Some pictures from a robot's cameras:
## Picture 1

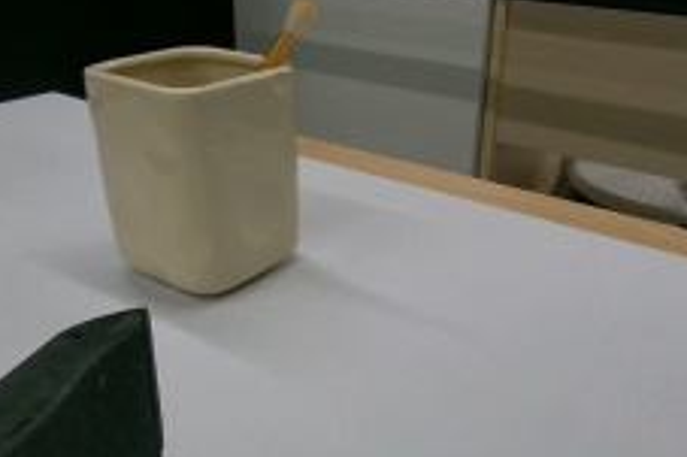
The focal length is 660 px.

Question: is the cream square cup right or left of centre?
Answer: left

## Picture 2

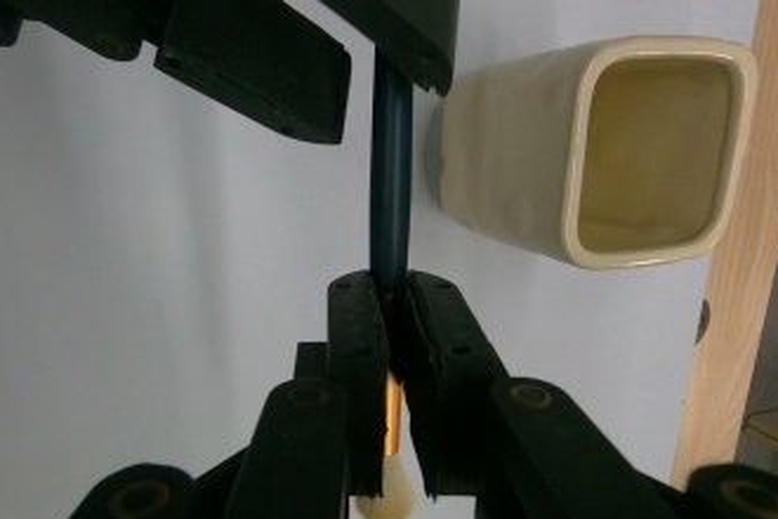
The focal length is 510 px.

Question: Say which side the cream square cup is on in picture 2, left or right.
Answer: right

